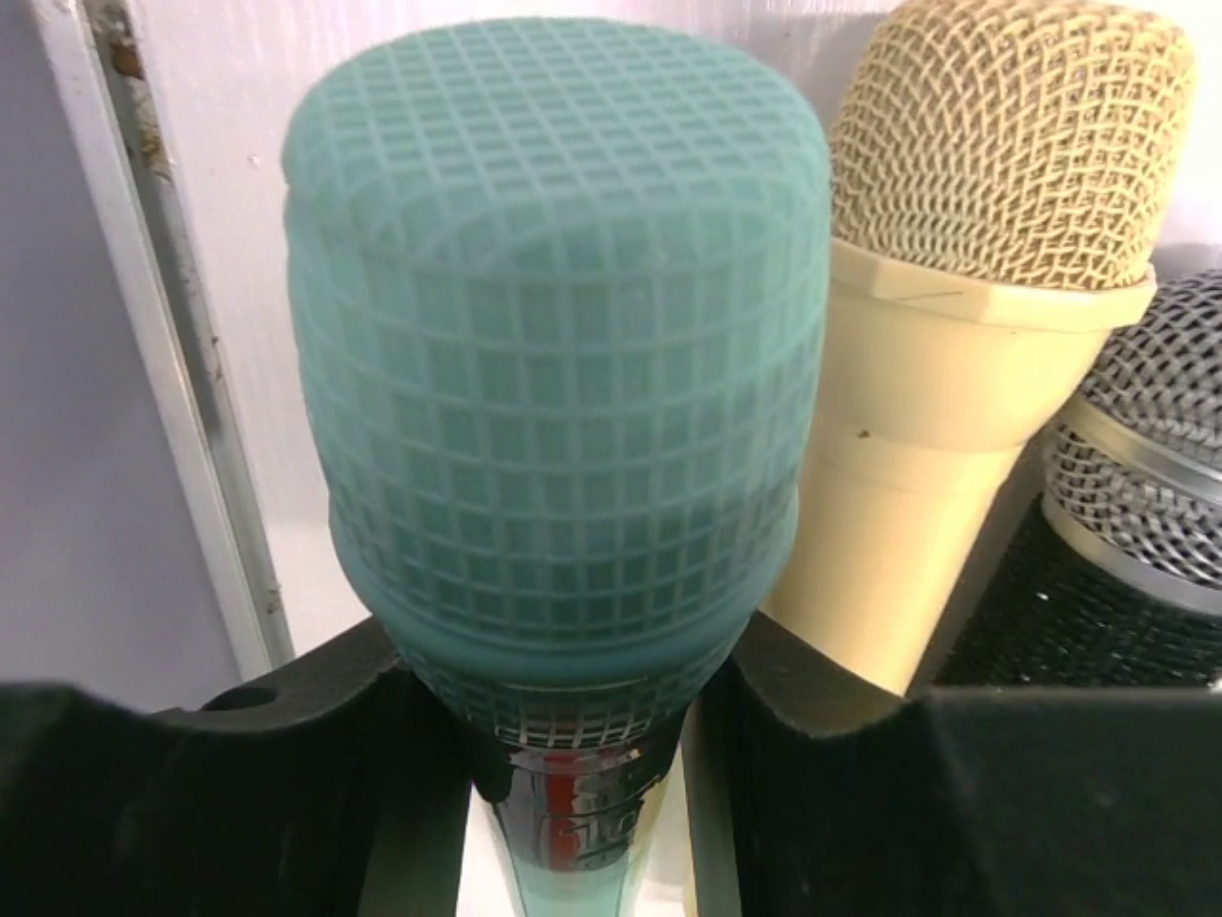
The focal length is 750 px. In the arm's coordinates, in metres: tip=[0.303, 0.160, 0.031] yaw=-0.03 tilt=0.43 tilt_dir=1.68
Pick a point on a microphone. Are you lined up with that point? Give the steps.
Microphone: pixel (558, 224)
Spot straight below the gripper: (584, 562)
Error right in the image ≈ 0.008 m, ignoring height (the point only appears left of the landing spot because of the viewpoint)
Error up in the image ≈ 0.074 m
Image right, in the arm's axes = (cos(yaw), sin(yaw)) = (cos(-0.03), sin(-0.03)) = (1.000, -0.030)
Image up, in the arm's axes = (-sin(yaw), cos(yaw)) = (0.030, 1.000)
Move = error right × image right + error up × image up = 0.008 × (1.000, -0.030) + 0.074 × (0.030, 1.000) = (0.010, 0.074) m
Goal = tip + move = (0.303, 0.160) + (0.010, 0.074) = (0.313, 0.234) m
Length of the move = √(0.010² + 0.074²) = 0.075 m
Lined up (within 0.02 m)? 0.075 ≥ 0.02, so no
